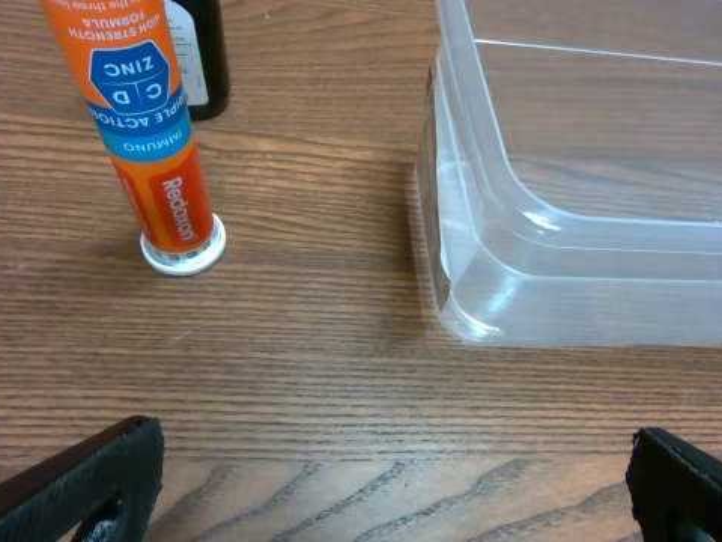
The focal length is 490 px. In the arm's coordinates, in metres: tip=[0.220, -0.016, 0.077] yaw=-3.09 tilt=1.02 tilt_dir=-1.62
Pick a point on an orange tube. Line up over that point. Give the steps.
Orange tube: at (113, 36)
Going straight down, the gripper lands at: (348, 503)
Error right in the image ≈ -0.073 m
Error up in the image ≈ 0.088 m
Image right, in the arm's axes = (cos(yaw), sin(yaw)) = (cos(-3.09), sin(-3.09)) = (-0.999, -0.052)
Image up, in the arm's axes = (-sin(yaw), cos(yaw)) = (0.052, -0.999)
Move = error right · image right + error up · image up = -0.073 · (-0.999, -0.052) + 0.088 · (0.052, -0.999) = (0.078, -0.084) m
New position = tip + move = (0.220, -0.016) + (0.078, -0.084) = (0.298, -0.100) m
Distance to move = √(0.078² + (-0.084)²) = 0.115 m
Lined up before the move (within 0.02 m)? 0.115 ≥ 0.02, so no
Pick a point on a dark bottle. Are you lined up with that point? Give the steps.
Dark bottle: at (197, 32)
Going straight down, the gripper lands at: (348, 503)
Error right in the image ≈ -0.081 m
Error up in the image ≈ 0.175 m
Image right, in the arm's axes = (cos(yaw), sin(yaw)) = (cos(-3.09), sin(-3.09)) = (-0.999, -0.052)
Image up, in the arm's axes = (-sin(yaw), cos(yaw)) = (0.052, -0.999)
Move = error right · image right + error up · image up = -0.081 · (-0.999, -0.052) + 0.175 · (0.052, -0.999) = (0.090, -0.171) m
New position = tip + move = (0.220, -0.016) + (0.090, -0.171) = (0.310, -0.187) m
Distance to move = √(0.090² + (-0.171)²) = 0.193 m
Lined up (within 0.02 m)? 0.193 ≥ 0.02, so no
